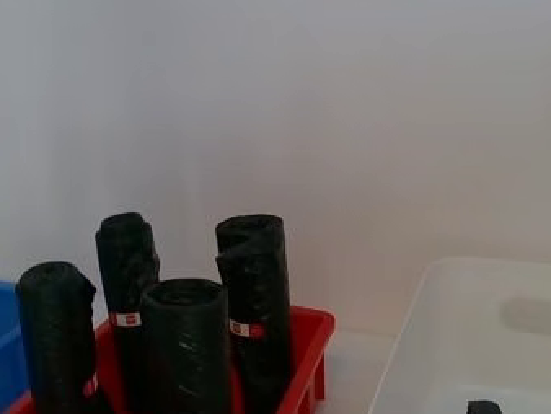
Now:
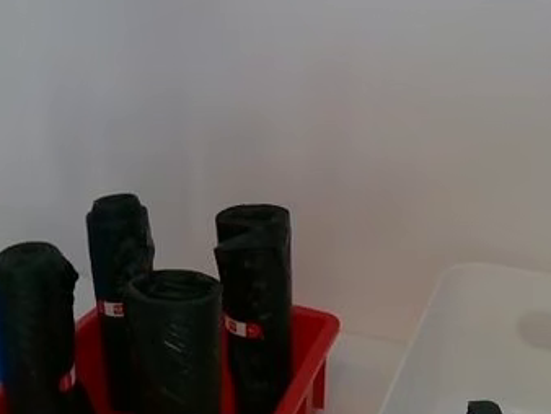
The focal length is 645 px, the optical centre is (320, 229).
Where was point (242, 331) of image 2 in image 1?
[245, 332]
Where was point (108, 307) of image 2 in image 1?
[120, 318]
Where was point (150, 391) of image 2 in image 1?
[169, 389]
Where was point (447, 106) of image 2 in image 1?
[421, 113]
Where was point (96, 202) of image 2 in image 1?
[104, 222]
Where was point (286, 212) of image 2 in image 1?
[279, 220]
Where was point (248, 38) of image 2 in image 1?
[233, 59]
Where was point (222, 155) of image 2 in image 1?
[214, 170]
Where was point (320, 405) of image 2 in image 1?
[321, 396]
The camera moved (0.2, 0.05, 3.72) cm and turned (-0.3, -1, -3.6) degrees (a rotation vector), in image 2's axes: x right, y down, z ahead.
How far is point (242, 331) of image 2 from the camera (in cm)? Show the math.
In image 1: (245, 332)
Lens distortion: small
Corrected for the turn = (245, 332) rotated by (0.3, 1, 3.6) degrees = (250, 324)
Disparity in x = 250 − 242 = 8 px, too small to triangulate
Estimated depth ≈ 41.9 cm
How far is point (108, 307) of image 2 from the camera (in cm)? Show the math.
In image 1: (120, 318)
Lens distortion: small
Corrected for the turn = (120, 318) rotated by (0.3, 1, 3.6) degrees = (127, 302)
Disparity in x = 127 − 108 = 19 px
Pixels from centre = 127 − 320 = -193 px
Depth = (focal length × move right − pixels from centre × move ahead) / disparity = (645 × 0.2 − (-193) × 3.72) / 19 = (129 − (-717.96)) / 19 = 846.96 / 19 = 44.6 cm
